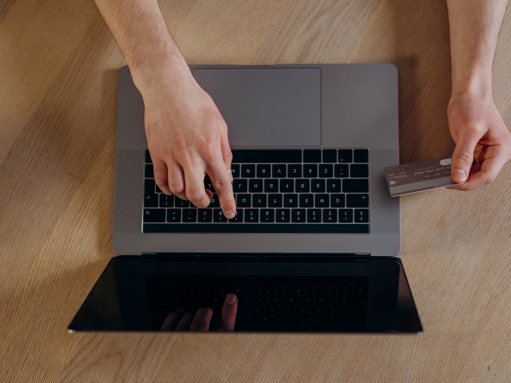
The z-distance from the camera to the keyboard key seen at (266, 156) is 48 centimeters.
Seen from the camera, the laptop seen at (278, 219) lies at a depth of 47 centimeters.
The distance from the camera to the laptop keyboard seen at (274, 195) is 47 centimeters.
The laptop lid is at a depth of 43 centimeters.
